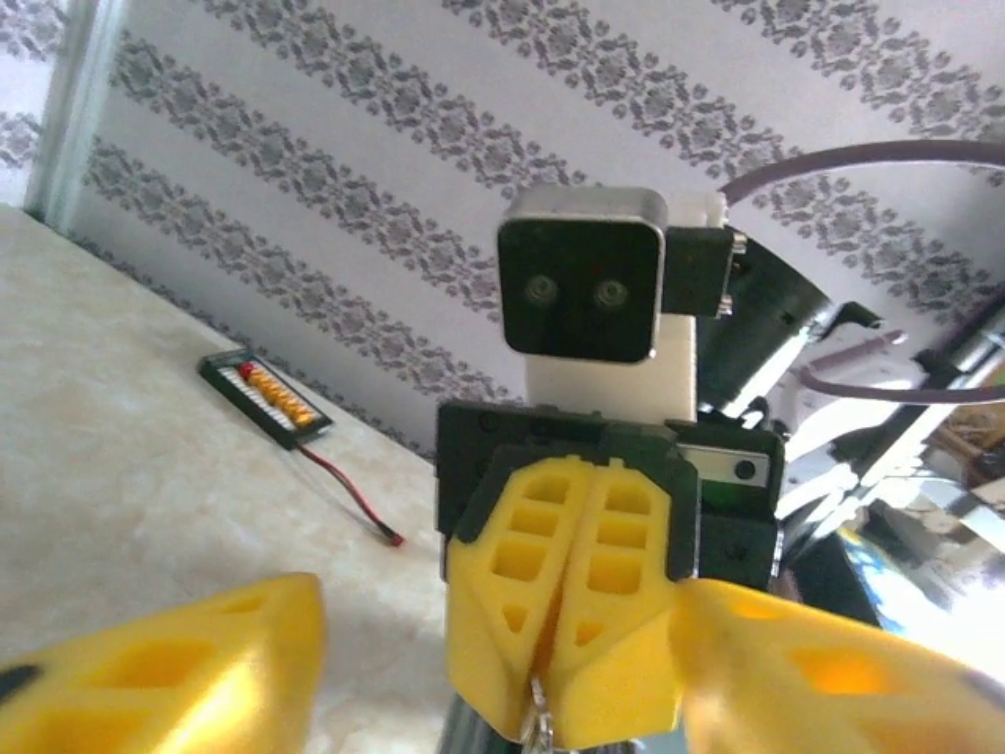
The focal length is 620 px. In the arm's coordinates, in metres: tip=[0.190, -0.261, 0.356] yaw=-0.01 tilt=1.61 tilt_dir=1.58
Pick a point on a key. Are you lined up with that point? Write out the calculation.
Key: at (537, 712)
Spot straight below the gripper: below the image
Gap right in the image ≈ 0.020 m
Gap up in the image ≈ 0.004 m
Image right, in the arm's axes = (cos(yaw), sin(yaw)) = (cos(-0.01), sin(-0.01)) = (1.000, -0.010)
Image up, in the arm's axes = (-sin(yaw), cos(yaw)) = (0.010, 1.000)
Move = gap right · image right + gap up · image up = 0.020 · (1.000, -0.010) + 0.004 · (0.010, 1.000) = (0.020, 0.004) m
Goal = tip + move = (0.190, -0.261) + (0.020, 0.004) = (0.210, -0.257) m
Distance to move = √(0.020² + 0.004²) = 0.02040 m
Lined up (within 0.02 m)? 0.02040 ≥ 0.02, so no
